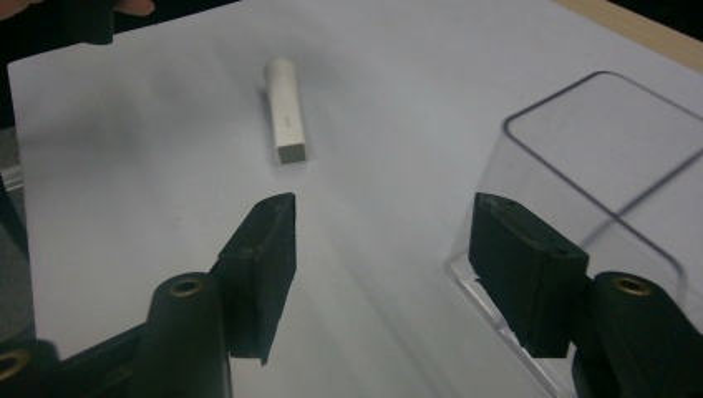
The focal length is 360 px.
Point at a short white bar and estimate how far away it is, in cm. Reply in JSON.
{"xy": [286, 113], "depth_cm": 25.1}
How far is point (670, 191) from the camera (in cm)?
22.6
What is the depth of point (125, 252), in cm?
20.5
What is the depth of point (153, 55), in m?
0.326
